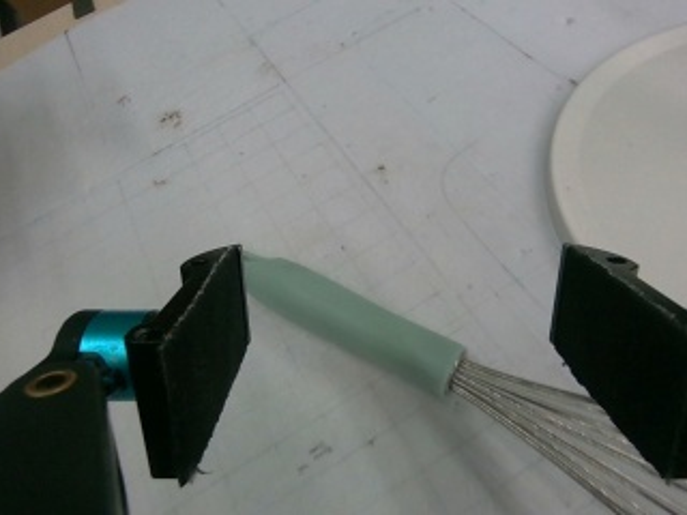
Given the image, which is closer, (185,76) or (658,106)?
(658,106)

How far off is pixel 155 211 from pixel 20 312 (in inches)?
3.62

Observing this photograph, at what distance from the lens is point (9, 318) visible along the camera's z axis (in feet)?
0.86

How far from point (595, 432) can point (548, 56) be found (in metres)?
0.21

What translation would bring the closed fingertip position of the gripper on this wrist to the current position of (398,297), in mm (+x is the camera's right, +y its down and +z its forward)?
(15, 12, 104)

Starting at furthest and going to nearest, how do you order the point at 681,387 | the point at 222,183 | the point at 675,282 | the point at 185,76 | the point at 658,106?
the point at 185,76
the point at 222,183
the point at 658,106
the point at 675,282
the point at 681,387

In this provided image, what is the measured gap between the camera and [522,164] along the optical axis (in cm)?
23.7

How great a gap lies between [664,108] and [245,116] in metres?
0.23

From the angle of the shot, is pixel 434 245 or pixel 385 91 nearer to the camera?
pixel 434 245

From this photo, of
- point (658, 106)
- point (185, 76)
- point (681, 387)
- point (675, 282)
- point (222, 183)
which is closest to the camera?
point (681, 387)

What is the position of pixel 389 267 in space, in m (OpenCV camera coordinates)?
(0.022, 0.005, 0.225)

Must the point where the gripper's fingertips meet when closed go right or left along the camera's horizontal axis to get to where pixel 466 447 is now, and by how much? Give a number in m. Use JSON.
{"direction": "right", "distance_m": 0.037}

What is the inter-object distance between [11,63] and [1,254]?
0.706 feet

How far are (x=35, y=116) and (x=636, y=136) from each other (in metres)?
0.40

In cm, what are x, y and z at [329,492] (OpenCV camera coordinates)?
(-0.5, 9.2, 18.2)

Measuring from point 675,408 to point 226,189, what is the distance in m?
0.25

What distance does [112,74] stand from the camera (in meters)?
0.36

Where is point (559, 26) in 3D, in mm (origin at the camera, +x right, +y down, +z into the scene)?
(132, -141, 281)

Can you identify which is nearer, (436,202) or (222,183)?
(436,202)

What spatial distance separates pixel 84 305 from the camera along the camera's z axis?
0.835ft

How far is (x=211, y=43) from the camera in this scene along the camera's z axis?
1.150 ft

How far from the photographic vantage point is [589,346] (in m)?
0.09

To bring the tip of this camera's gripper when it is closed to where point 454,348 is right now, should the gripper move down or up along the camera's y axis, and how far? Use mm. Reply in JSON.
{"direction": "down", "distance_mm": 30}

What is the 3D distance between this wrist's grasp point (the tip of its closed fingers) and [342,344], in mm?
100

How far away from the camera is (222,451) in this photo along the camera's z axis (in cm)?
19.9

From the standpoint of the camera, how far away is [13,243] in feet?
0.96

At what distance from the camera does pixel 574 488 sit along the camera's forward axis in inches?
6.49
